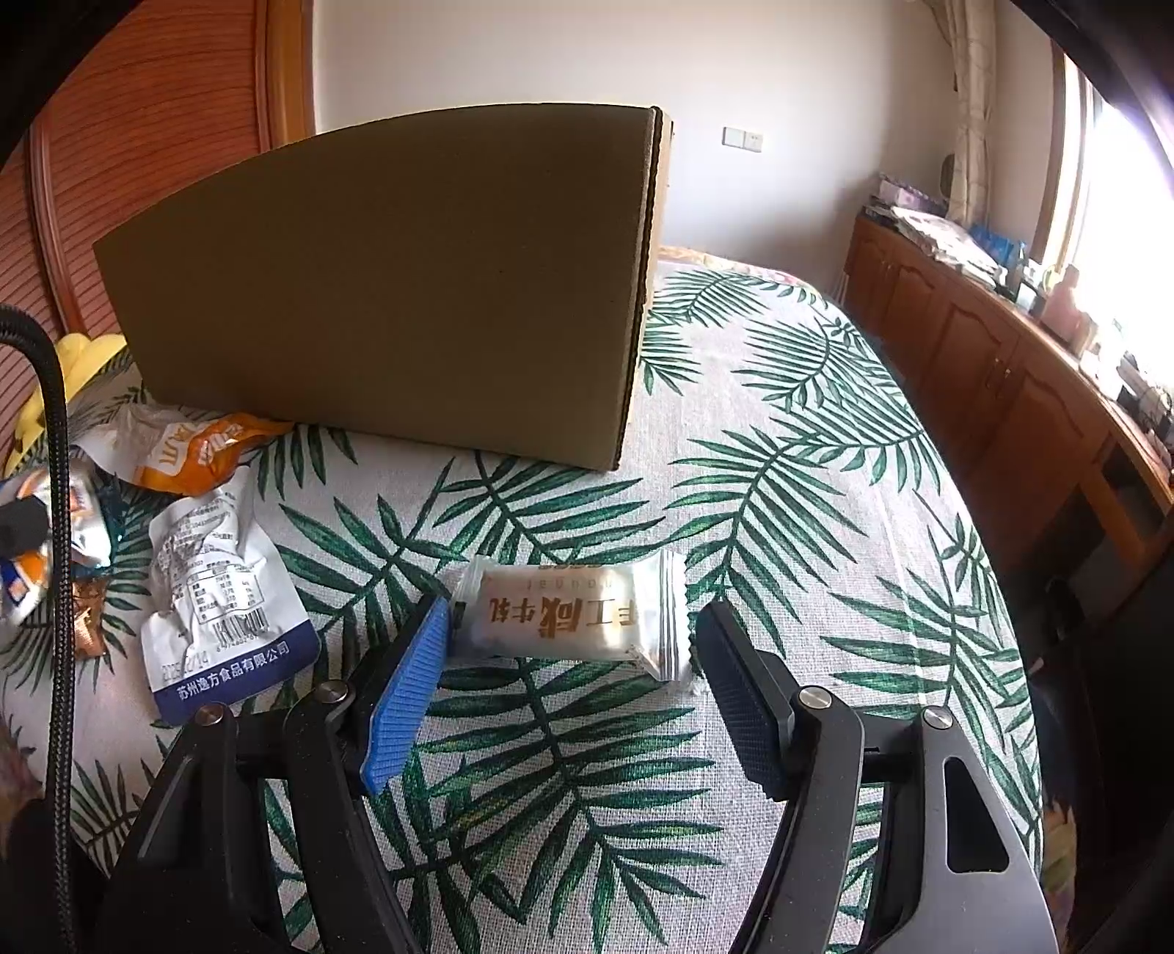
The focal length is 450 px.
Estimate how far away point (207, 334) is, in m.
0.146
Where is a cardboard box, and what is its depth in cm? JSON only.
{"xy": [446, 276], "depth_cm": 11.7}
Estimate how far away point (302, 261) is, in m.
0.117
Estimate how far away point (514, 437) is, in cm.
16.1
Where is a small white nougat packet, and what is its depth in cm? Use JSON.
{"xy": [625, 610], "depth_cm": 9.8}
